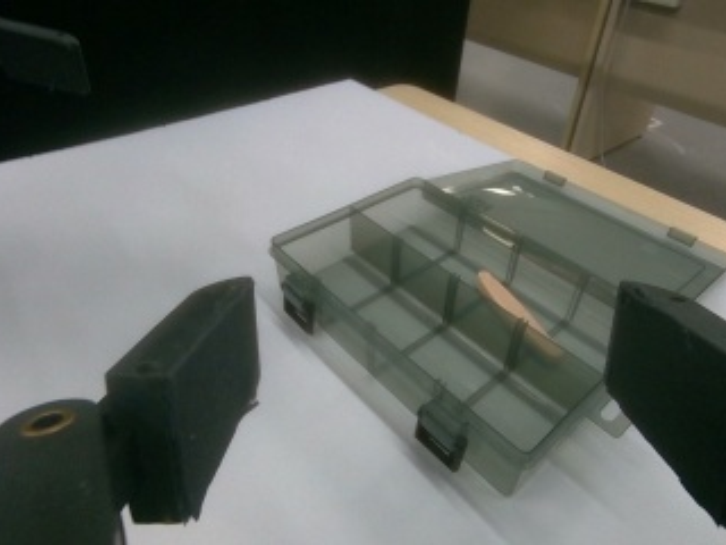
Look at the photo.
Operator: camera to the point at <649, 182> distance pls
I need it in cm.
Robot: About 173.5 cm.
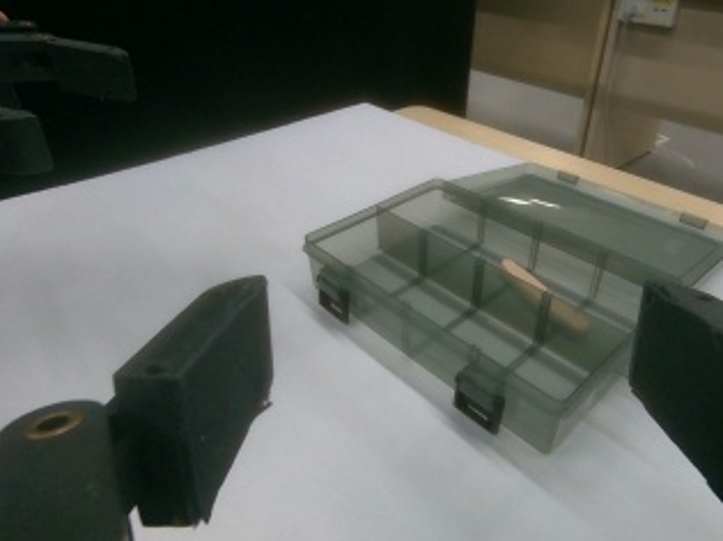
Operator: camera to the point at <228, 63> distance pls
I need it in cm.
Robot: About 81.0 cm.
